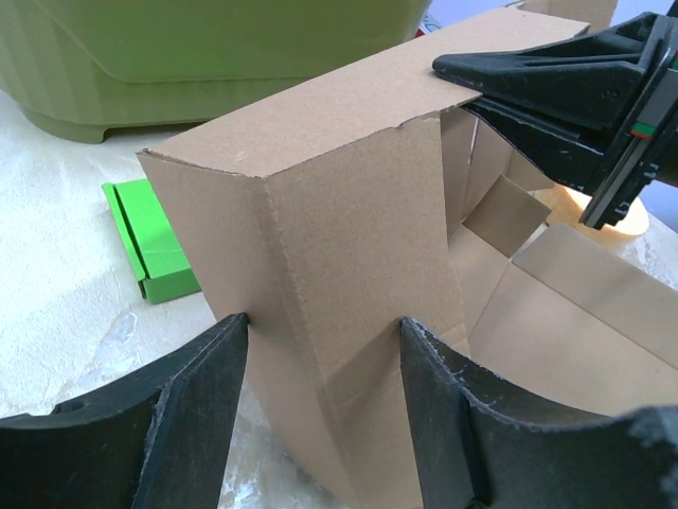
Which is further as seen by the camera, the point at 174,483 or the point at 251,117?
the point at 251,117

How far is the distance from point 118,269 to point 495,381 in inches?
10.03

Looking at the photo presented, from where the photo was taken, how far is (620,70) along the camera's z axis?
14.3 centimetres

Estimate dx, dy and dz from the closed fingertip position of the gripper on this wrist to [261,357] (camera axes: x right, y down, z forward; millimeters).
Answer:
(-26, 15, 16)

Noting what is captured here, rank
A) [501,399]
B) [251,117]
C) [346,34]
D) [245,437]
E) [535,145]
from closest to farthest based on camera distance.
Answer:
[501,399] < [251,117] < [535,145] < [245,437] < [346,34]

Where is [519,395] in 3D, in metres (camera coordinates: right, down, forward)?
(0.034, 0.027, 0.080)

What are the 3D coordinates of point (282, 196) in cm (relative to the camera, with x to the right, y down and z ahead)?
(-1.7, -1.6, 11.1)

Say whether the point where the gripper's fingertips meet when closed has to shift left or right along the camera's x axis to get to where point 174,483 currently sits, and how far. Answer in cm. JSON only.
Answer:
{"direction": "left", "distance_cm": 2.7}

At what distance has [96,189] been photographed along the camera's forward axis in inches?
11.67

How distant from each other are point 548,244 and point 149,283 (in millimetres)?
339

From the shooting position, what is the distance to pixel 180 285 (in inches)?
10.26

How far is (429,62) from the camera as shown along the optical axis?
0.191m

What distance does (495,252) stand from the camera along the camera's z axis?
0.375m

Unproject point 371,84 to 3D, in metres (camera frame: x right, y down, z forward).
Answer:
(0.010, -0.071, 0.169)

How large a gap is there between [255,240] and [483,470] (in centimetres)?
8.1

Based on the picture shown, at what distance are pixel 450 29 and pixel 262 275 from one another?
193mm

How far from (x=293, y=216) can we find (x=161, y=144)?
2.51 inches

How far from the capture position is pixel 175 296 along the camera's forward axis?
264mm

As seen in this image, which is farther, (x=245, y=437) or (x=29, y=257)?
(x=29, y=257)

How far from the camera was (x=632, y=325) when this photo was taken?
363 millimetres

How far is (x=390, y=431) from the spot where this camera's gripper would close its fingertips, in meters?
0.054

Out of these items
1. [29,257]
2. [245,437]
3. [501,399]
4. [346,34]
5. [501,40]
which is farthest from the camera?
[346,34]

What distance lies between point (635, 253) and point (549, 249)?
14.3cm

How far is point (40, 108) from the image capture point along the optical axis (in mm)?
286

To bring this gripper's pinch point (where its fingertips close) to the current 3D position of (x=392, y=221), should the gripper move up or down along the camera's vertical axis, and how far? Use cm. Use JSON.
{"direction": "up", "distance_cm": 3.6}

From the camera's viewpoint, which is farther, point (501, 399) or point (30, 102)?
point (30, 102)

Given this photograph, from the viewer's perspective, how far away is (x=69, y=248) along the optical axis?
0.870ft
